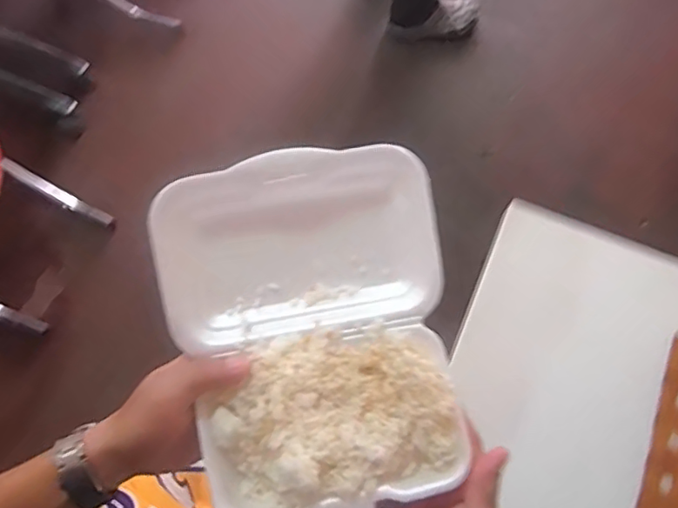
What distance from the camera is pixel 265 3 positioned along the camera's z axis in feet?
5.488

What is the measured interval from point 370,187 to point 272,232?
0.242ft

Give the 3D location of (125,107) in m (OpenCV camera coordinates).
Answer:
(-0.605, -0.413, 1.641)

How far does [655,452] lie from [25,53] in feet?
5.577

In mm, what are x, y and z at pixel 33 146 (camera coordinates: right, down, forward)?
(-829, -288, 1561)

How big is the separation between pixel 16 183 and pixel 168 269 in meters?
1.252

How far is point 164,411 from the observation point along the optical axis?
1.149 feet

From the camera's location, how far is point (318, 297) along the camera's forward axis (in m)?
0.392

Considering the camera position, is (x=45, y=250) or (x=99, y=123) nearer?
(x=45, y=250)

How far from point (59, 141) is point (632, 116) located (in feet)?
5.149

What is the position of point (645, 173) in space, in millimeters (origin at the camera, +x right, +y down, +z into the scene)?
(815, -211, 1531)

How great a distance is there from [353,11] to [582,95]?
2.236 ft

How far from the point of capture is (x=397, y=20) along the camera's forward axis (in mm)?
1605

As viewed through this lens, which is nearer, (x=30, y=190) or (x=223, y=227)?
(x=223, y=227)

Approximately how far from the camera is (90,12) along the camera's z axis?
64.37 inches

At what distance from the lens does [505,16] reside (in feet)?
5.593

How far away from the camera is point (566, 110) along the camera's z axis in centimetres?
161.8

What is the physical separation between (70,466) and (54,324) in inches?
50.45

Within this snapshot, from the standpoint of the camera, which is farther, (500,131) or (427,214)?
(500,131)

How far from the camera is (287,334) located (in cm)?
37.6

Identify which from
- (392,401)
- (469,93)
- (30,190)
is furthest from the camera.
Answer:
(469,93)

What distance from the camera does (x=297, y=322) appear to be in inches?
15.05

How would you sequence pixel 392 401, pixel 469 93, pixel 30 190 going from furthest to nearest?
pixel 469 93 → pixel 30 190 → pixel 392 401
